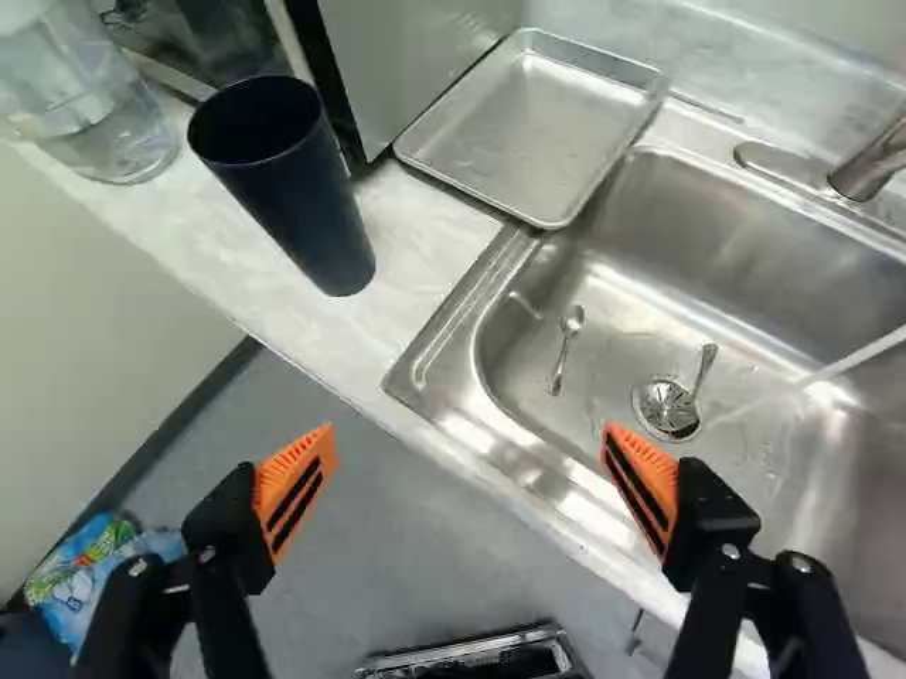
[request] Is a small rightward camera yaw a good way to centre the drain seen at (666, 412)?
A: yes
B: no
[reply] A
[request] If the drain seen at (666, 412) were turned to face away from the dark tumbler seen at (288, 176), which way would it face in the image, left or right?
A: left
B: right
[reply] B
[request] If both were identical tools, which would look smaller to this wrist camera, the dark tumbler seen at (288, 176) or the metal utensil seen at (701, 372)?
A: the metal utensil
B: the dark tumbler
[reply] A
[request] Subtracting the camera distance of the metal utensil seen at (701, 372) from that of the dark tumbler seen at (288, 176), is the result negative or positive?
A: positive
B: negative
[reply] B
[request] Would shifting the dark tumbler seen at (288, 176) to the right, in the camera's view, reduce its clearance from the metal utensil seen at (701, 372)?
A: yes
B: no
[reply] A
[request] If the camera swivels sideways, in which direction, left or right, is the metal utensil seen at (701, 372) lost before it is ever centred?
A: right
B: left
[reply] B
